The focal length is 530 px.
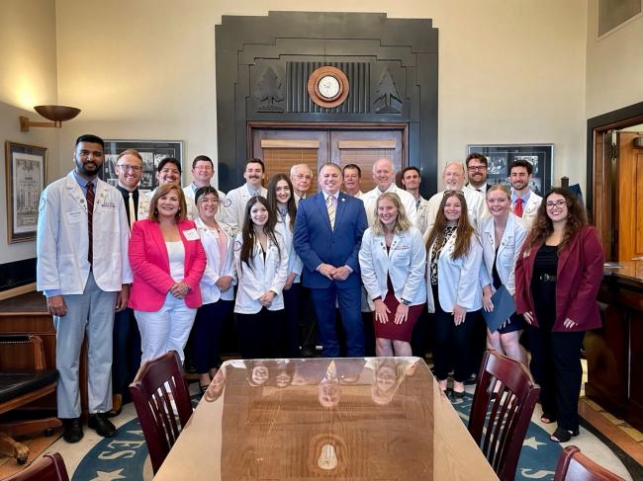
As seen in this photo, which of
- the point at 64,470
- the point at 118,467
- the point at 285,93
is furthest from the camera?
the point at 285,93

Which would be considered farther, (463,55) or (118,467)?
(463,55)

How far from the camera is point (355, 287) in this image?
3734 millimetres

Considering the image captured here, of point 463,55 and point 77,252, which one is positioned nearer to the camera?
point 77,252

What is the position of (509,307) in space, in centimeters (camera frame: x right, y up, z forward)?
(121, -43, 342)

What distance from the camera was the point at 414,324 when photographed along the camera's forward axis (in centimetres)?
367

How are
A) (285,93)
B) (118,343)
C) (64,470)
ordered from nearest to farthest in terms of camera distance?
1. (64,470)
2. (118,343)
3. (285,93)

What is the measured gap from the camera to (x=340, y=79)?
5305 millimetres

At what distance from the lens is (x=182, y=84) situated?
529 cm

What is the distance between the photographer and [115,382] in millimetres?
3479

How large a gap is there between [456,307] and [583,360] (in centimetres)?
199

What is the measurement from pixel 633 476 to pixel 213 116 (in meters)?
4.48

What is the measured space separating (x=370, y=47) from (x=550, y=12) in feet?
6.20

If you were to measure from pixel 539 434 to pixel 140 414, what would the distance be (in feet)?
8.11

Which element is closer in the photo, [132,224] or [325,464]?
[325,464]

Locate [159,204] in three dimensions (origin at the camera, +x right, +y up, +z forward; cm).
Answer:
(-98, 22, 322)

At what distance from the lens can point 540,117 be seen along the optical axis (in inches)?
215

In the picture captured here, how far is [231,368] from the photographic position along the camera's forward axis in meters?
2.02

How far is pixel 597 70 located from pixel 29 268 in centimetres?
549

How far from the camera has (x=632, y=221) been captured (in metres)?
5.48

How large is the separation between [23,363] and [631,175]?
563cm

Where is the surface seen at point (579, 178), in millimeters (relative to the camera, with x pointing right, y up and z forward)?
(2661, 644, 5473)

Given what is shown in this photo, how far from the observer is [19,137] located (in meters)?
4.23
